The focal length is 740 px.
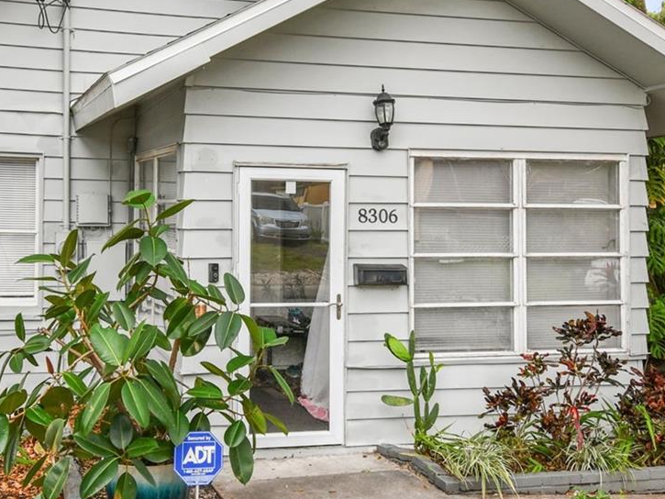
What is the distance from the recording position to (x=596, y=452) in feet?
17.8

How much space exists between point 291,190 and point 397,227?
83 cm

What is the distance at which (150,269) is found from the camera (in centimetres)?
357

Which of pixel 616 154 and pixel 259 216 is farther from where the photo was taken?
pixel 616 154

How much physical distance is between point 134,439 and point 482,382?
3176mm

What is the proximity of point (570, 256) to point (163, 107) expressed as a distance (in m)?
3.34

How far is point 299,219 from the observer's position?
5.39 metres

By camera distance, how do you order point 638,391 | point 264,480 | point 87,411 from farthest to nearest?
point 638,391 → point 264,480 → point 87,411

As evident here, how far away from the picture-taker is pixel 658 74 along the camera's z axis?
6029mm

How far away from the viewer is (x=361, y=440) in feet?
18.3

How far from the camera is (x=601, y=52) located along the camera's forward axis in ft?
19.9

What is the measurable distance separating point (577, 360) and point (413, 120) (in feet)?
6.85

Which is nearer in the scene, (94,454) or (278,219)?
(94,454)

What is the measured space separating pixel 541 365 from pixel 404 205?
1465 mm

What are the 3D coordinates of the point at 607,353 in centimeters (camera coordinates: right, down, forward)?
(201, 78, 608)

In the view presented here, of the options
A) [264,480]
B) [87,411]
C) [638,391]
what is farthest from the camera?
[638,391]

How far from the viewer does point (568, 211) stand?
6130mm

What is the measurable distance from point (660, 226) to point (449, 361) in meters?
5.64

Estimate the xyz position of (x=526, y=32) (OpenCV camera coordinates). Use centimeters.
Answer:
(143, -166, 595)

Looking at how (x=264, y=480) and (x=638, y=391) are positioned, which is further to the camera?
(x=638, y=391)

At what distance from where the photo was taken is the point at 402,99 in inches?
221

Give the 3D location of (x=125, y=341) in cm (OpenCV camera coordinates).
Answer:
(-95, 42, 326)

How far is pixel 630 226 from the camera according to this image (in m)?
6.23
